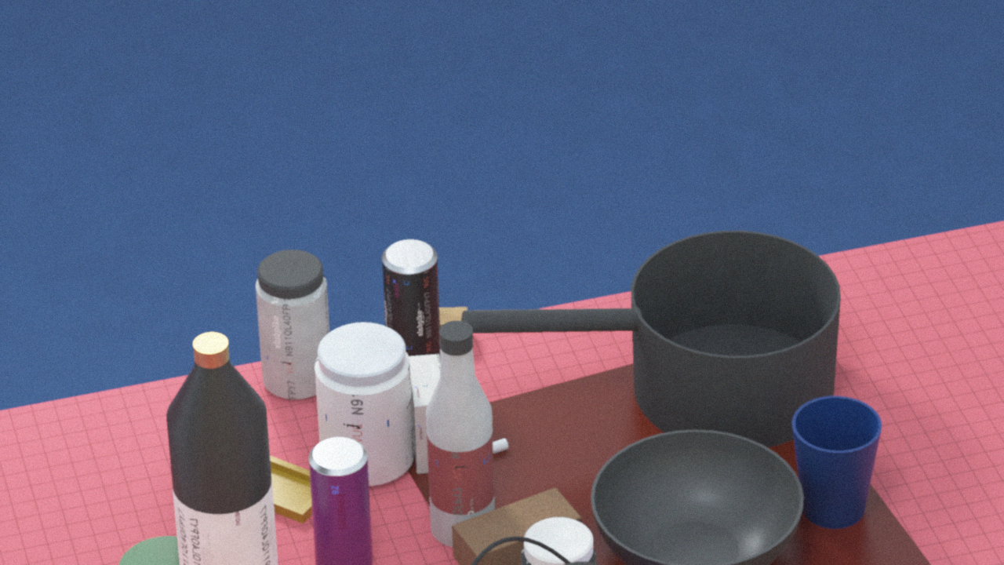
**What is the distance between the camera and the bowl located at (696, 501), in feet? Roughly is fine. Use a full sentence.**
The scene depth at the bowl located at (696, 501) is 12 feet.

**What's the range from the camera to the jar located at (367, 395), in feet? Roughly is fine. Use a full sentence.**
The jar located at (367, 395) lies at roughly 12 feet from the camera.

**depth from camera for the box located at (507, 526)
Give it in feet. Roughly is fine. Use a full sentence.**
The camera sees the box located at (507, 526) at a depth of 12 feet.

**Which is more close to camera, the cup located at (835, 458) or pixel (616, 289)? Use a full sentence.**
Of the cup located at (835, 458) and pixel (616, 289), nearest the camera position is the cup located at (835, 458).

**How far off is pixel (216, 341) from the cup located at (835, 458), in feet? Roughly is fine. Use a full sentence.**
The cup located at (835, 458) and pixel (216, 341) are 2 feet apart.

**I want the depth gap: how far behind pixel (648, 444) is pixel (27, 124), in feet? Roughly is fine. Use a full sentence.**
The difference in camera distance, pixel (27, 124) minus pixel (648, 444), is 6 feet.

**depth of pixel (256, 264)
Give it in feet. Roughly is fine. Use a full sentence.**
Pixel (256, 264) sits 18 feet from the camera.

